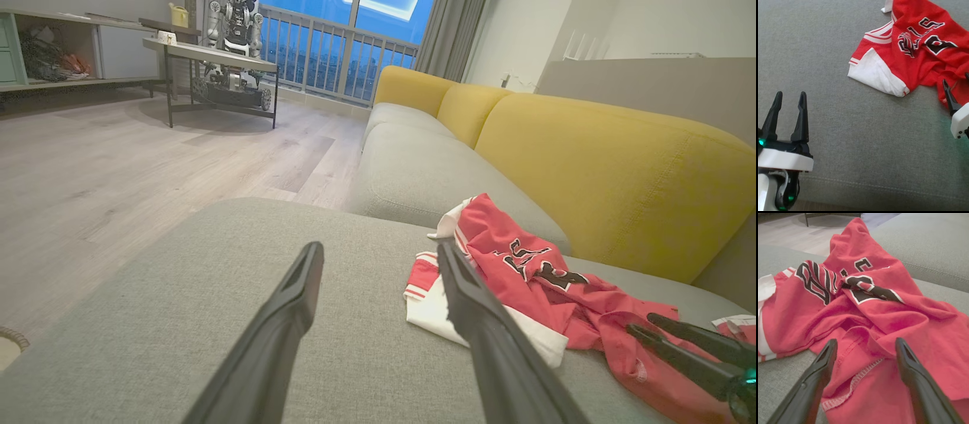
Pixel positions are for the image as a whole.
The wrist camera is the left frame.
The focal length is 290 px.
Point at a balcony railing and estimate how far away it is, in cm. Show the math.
Position in the image: (331, 54)
Opposite edges: (323, 94), (340, 27)
Size in the image = sqrt((340 - 323)^2 + (94 - 27)^2) = 69 px
Actual size ≈ 74.6 cm
Depth = focal length * actual size / size in the image = 290 * 74.6 / 69 = 313.5 cm
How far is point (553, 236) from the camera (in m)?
0.698
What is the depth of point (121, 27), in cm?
171.2
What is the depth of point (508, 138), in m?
1.210
